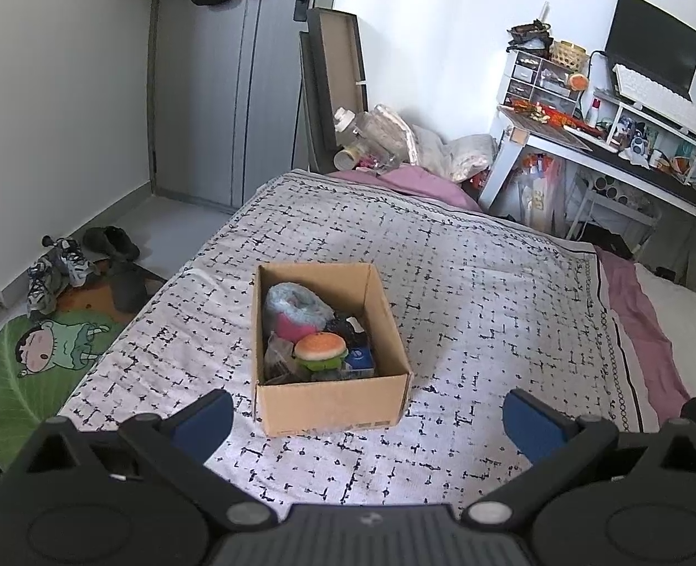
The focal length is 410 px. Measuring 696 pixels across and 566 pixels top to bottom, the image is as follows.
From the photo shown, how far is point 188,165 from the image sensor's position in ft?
5.539

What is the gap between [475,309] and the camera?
0.648m

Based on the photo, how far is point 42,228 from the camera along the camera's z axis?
3.916 feet

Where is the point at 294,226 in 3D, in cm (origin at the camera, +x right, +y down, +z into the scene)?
(-10.4, -10.9, 78.9)

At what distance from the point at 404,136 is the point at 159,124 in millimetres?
1181

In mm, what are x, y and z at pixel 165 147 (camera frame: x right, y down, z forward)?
(-831, -616, 1671)

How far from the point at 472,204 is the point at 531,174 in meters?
0.333

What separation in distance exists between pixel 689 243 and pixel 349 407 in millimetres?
1595

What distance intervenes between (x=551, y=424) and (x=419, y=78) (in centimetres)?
139.2

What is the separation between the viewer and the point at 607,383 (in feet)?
1.804

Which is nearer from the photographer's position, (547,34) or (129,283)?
(547,34)

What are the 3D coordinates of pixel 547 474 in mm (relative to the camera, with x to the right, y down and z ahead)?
(37, 36, 64)

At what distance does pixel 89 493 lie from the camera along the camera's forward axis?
0.183 feet

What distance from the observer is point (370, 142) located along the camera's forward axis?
1171 mm

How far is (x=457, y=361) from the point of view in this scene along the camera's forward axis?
1.808ft

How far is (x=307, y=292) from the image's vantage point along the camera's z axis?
533 mm

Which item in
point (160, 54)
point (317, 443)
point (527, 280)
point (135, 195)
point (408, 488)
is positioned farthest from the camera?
point (135, 195)

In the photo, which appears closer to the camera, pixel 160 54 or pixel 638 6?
pixel 638 6

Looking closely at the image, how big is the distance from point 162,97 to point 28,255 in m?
0.869

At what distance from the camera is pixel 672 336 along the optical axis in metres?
0.672

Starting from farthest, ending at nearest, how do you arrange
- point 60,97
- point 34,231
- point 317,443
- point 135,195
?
1. point 135,195
2. point 34,231
3. point 60,97
4. point 317,443

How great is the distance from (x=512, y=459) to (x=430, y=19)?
1290mm
